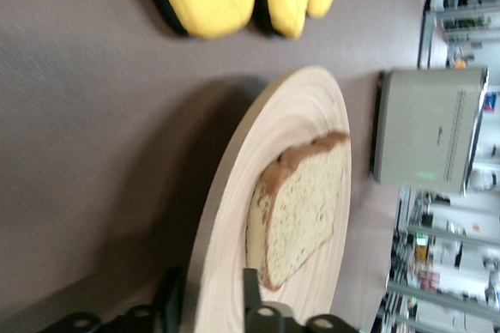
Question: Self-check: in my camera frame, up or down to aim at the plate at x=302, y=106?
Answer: up

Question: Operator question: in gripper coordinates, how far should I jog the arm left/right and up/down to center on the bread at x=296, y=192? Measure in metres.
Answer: right by 0.059 metres, up by 0.040 metres

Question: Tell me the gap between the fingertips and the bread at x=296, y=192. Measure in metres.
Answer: 0.121 metres

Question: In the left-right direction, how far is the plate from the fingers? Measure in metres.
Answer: right by 0.063 metres

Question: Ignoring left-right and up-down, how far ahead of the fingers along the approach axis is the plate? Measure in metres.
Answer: 0.102 metres

